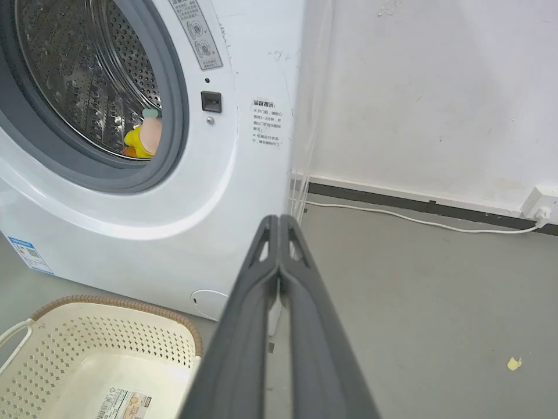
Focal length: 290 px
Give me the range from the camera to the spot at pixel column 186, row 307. 579 mm
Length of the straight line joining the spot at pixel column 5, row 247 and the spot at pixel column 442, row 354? 1113 mm
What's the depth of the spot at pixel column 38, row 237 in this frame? 551 mm
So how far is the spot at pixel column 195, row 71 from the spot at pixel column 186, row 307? 460 mm
